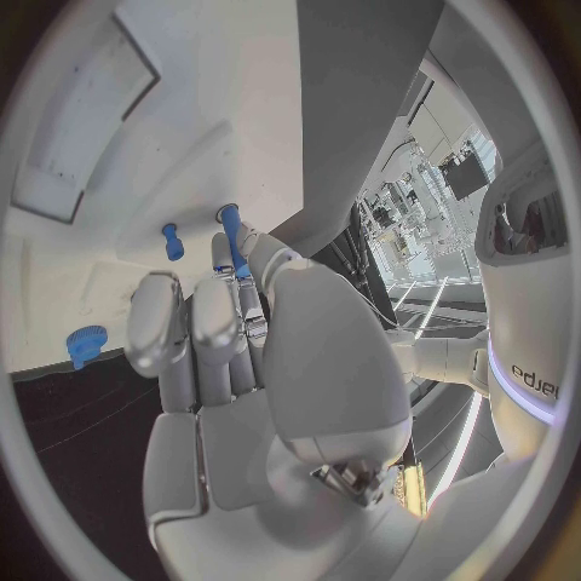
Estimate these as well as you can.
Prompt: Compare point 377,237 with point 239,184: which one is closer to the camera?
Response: point 239,184

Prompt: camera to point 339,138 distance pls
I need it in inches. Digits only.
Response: 5.1

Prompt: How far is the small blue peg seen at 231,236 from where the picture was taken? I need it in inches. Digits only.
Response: 4.8

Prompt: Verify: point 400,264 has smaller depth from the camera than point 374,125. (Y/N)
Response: N

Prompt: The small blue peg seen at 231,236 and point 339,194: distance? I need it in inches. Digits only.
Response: 8.4

